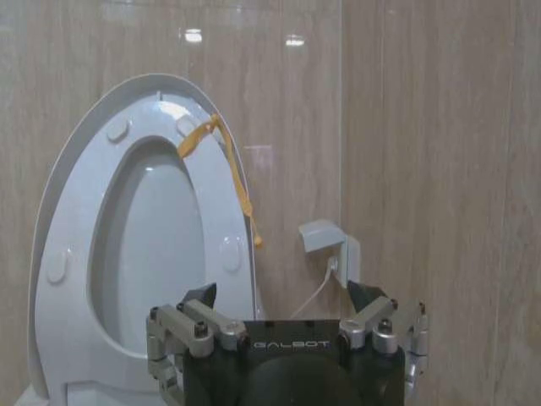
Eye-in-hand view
The camera sees the surface at (352,271) at a depth of 28 inches.
distance from the surface at (478,44) to the surface at (290,304) is roughly 26 inches
In camera coordinates, the surface at (478,44) has a depth of 14 inches.
The distance between the lens and the surface at (117,238) is 21 inches.
